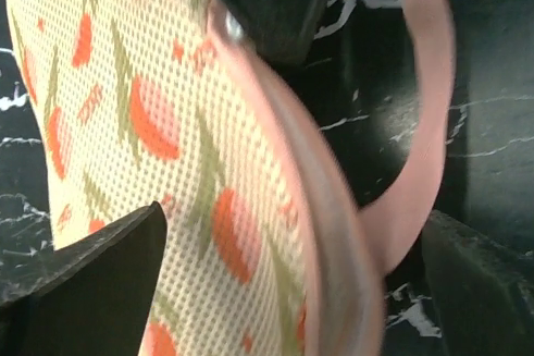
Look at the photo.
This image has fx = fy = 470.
Were the pink strap @ (393,217) moved across to the gripper's other side, would it appear right of the gripper in the image?
Answer: No.
After exchanging the two side halves of this picture, would the right half contain the part of the bag @ (178,127)?
Answer: Yes.
To set a sponge in the same half of the image as the part of the bag @ (178,127), should the robot put it in the left or right half?
Answer: Left.
